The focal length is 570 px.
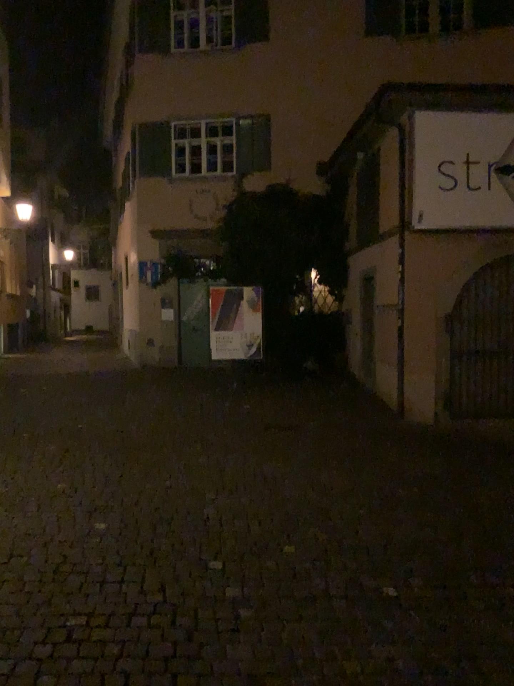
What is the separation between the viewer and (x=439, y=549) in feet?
12.8

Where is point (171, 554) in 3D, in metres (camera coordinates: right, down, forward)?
(-0.53, 1.37, 3.57)

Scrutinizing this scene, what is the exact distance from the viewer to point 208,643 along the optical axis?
2.68 m

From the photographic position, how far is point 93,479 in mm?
4844

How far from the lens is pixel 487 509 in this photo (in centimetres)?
462

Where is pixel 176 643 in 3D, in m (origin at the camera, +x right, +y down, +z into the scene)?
(-0.37, 1.43, 2.65)

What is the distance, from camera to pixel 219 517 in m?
4.24

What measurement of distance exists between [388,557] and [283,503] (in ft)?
3.51

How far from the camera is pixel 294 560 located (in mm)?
3611

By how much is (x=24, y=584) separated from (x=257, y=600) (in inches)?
49.9

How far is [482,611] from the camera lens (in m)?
3.15

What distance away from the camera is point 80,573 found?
3234mm

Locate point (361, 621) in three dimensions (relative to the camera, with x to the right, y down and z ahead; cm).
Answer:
(55, 148, 295)

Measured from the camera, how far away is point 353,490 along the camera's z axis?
496 cm
